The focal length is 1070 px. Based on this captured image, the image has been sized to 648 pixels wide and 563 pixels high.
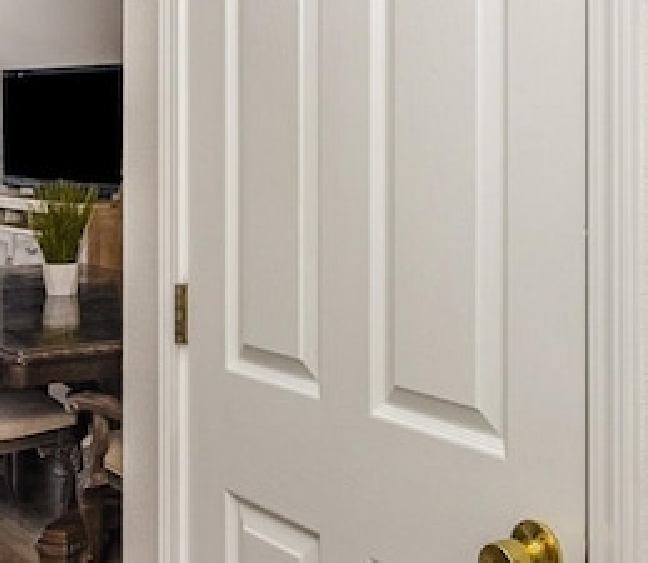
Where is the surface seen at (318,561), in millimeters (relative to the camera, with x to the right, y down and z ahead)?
(-7, 338, 1281)

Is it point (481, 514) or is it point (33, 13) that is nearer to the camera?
point (481, 514)

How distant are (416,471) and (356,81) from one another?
43 centimetres

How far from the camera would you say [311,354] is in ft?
4.18

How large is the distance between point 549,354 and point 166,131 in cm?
68

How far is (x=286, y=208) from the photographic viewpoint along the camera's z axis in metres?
1.30

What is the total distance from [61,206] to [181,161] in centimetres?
251

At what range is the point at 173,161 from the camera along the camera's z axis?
4.80 feet

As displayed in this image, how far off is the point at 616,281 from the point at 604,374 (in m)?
0.08

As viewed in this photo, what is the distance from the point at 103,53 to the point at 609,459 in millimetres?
6867

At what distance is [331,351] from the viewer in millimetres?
1244

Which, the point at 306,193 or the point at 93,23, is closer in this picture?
the point at 306,193

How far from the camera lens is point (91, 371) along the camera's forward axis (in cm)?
306

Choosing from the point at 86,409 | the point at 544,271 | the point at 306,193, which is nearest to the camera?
the point at 544,271

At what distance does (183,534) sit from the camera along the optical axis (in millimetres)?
1490

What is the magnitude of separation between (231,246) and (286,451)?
276mm

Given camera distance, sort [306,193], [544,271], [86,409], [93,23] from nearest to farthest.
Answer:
[544,271] → [306,193] → [86,409] → [93,23]

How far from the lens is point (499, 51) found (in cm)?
105

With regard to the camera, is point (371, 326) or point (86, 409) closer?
point (371, 326)

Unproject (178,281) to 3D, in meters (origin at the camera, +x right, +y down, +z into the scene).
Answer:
(-0.20, 0.00, 1.47)

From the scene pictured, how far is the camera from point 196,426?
1460 millimetres

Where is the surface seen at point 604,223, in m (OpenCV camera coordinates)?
(0.24, -0.05, 0.97)

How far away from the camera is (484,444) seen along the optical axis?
1.08 meters
